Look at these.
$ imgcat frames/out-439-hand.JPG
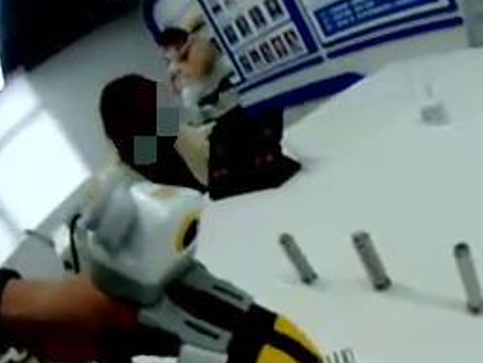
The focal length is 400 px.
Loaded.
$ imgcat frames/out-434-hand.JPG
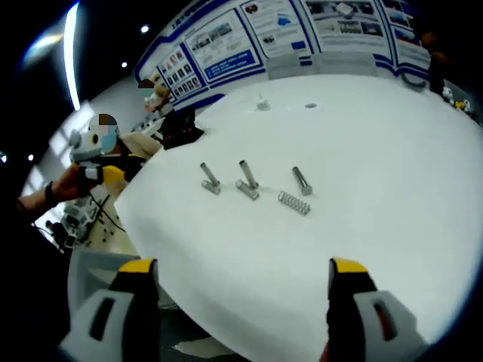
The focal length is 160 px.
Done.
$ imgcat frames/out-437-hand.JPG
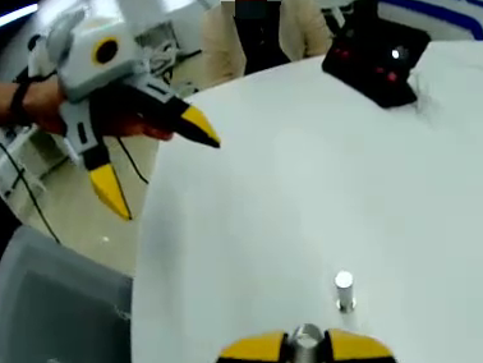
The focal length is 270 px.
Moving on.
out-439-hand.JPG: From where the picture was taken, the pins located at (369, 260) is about 30.9 cm away.
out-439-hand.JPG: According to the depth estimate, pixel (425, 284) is 29.0 cm from the camera.
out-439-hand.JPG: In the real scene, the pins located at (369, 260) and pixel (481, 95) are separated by 49.2 cm, point to point.
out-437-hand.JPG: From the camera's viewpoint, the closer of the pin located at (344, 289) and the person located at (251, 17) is the pin.
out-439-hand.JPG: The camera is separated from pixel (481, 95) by 61.1 cm.
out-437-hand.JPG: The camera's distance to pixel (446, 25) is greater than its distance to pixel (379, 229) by 163.2 cm.
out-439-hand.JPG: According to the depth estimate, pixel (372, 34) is 260.3 cm from the camera.
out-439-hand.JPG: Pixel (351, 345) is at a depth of 28.0 cm.
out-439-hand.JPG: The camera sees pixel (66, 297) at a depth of 26.5 cm.
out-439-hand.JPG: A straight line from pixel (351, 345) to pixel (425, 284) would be 8.0 cm long.
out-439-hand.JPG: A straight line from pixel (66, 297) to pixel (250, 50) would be 367.0 cm long.
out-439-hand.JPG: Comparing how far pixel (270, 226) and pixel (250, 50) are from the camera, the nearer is pixel (270, 226).
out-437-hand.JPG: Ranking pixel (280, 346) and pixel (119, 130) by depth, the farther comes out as pixel (119, 130).
